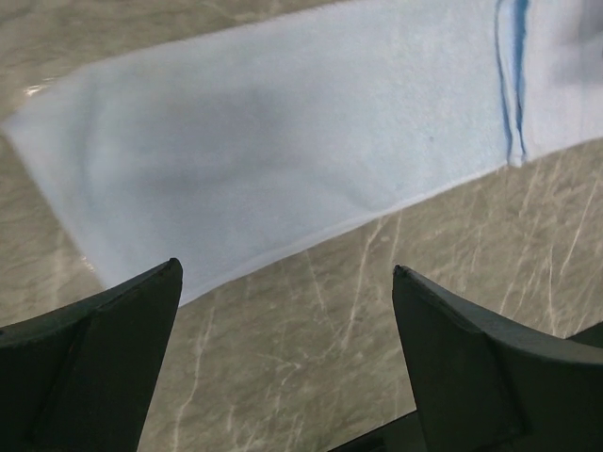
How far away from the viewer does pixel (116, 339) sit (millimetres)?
Approx. 97 mm.
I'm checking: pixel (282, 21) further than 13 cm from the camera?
Yes.
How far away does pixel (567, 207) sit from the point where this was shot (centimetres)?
Approx. 41.2 cm.
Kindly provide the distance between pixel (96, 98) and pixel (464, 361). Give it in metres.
Approx. 0.238 m.
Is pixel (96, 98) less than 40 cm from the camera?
Yes.
